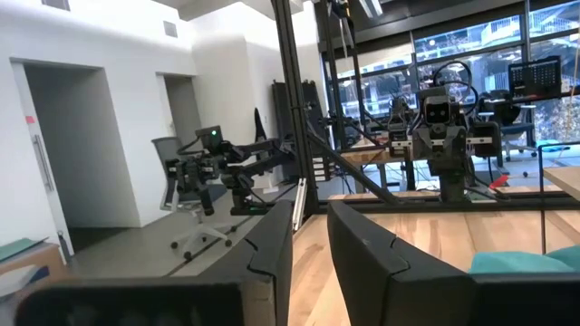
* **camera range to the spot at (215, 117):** 516 cm
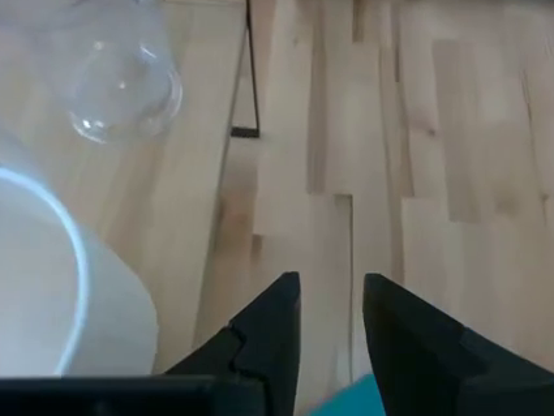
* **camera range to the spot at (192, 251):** 21 cm
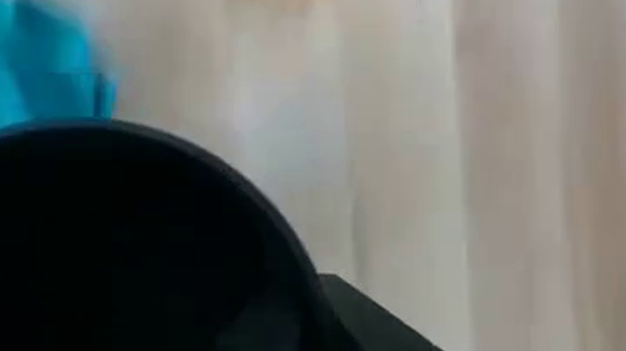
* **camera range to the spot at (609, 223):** 25 cm
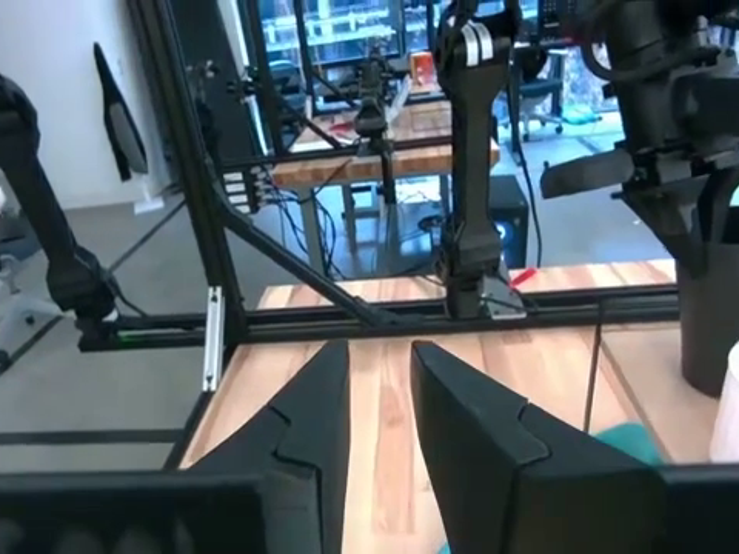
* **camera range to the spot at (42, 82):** 409 cm
